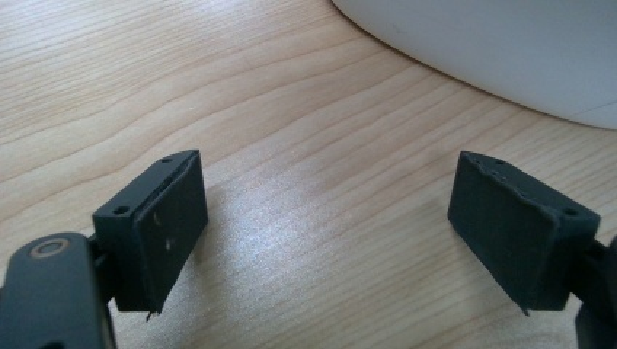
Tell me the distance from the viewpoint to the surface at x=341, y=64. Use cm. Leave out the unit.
13
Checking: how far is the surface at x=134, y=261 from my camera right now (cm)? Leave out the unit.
6
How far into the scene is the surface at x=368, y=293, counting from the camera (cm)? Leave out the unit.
10
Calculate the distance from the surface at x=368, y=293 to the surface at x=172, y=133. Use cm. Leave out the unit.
9
